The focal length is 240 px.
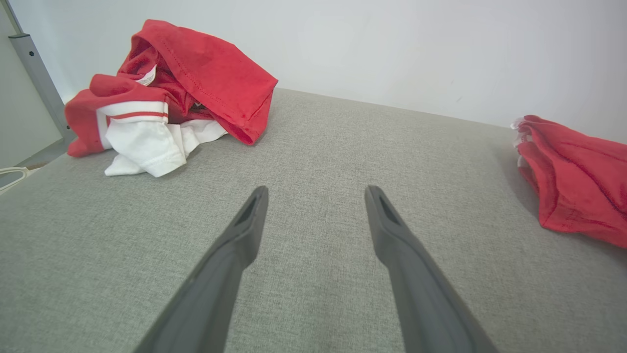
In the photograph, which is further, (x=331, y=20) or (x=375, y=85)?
(x=375, y=85)

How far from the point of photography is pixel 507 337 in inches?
6.17

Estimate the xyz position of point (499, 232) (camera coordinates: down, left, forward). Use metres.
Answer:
(0.043, -0.173, 0.216)

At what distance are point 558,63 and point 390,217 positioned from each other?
2.446ft

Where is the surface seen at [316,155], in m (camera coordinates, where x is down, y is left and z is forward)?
(-0.036, -0.002, 0.273)

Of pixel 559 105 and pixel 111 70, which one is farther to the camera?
pixel 111 70

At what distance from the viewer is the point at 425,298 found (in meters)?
0.061

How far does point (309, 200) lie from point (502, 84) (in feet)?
2.064

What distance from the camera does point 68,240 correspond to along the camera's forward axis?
0.582 feet

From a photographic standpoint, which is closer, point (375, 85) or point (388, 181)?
point (388, 181)

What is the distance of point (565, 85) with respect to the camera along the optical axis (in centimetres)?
53.5

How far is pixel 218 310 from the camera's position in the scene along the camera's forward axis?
63mm

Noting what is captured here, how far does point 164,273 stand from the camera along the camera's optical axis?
0.168 m

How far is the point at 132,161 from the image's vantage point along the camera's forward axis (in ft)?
0.712

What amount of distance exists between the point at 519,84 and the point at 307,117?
567 mm

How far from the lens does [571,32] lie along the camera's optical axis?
1.560 ft

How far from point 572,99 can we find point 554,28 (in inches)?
7.44

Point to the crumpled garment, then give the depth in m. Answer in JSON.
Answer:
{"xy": [211, 74], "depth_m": 0.263}
